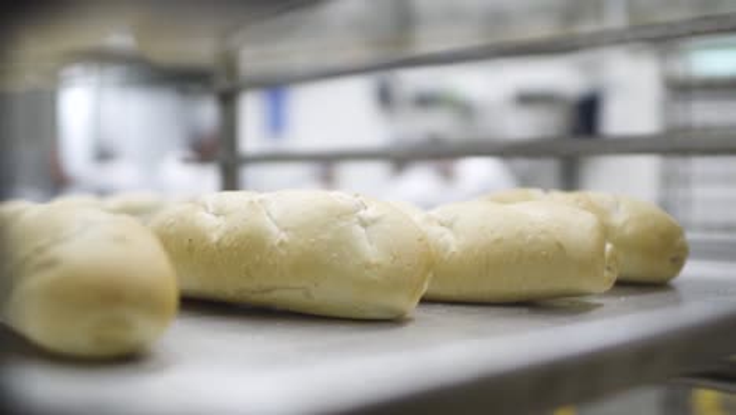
Out of point (40, 302) and point (445, 275), which is closer in? Tell me briefly.
=> Point (40, 302) is nearer.
Out of point (658, 282) and point (324, 266), which is closer in? Tell me briefly.
=> Point (324, 266) is nearer.
What's the distance to the white bread roll at pixel (298, 253) from the camera position? Round it. Tell me briefly.
=> 71 cm.
How far do you reckon point (658, 282) is from the white bread roll at pixel (298, 253)? Round it. Tell me briefly.
=> Estimated: 27 cm.
How far apart are point (445, 275) and point (40, 302) in real space, point to point? Round it. Tell me briefly.
=> Close to 26 cm.
